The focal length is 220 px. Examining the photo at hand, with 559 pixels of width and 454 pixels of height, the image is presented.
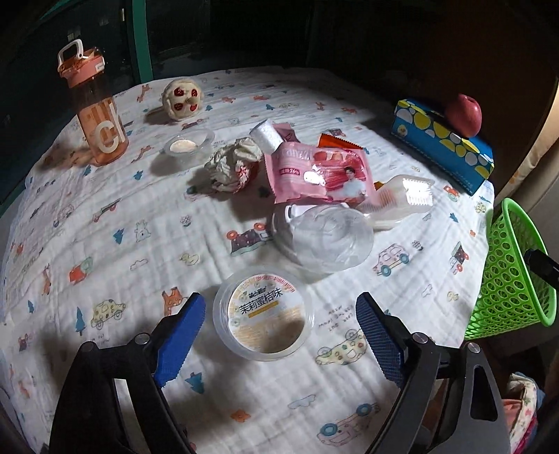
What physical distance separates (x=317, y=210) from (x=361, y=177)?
0.224ft

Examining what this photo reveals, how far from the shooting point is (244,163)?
8.38 inches

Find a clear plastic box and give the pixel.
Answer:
[398,199]

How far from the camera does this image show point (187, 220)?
0.219 metres

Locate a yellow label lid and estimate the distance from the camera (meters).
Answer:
[264, 316], 0.143 meters

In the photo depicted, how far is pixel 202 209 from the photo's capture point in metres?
0.229

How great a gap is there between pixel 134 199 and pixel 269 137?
0.613ft

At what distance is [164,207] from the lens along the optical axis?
0.227m

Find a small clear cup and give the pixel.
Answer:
(189, 143)

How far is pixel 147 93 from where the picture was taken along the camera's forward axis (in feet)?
1.226

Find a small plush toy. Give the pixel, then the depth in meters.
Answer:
(182, 98), 0.299 meters

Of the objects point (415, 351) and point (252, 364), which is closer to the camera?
point (415, 351)

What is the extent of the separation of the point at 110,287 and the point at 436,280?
354 millimetres

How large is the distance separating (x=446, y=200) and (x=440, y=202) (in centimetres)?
1.9

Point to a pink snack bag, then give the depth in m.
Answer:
(318, 175), 0.222 m

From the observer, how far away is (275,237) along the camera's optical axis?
8.30 inches

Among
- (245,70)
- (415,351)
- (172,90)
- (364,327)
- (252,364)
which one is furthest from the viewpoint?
(245,70)

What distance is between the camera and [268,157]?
0.701 feet

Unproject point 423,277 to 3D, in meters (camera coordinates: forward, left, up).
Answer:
(0.196, -0.160, -0.044)

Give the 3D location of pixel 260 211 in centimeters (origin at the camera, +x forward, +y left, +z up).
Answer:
(23.3, 2.0, 2.8)

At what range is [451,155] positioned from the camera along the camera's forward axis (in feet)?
0.928

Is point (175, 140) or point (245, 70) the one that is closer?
point (175, 140)

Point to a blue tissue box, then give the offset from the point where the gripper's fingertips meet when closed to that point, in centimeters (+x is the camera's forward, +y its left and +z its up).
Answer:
(444, 147), offset (15.4, -30.7, 20.3)
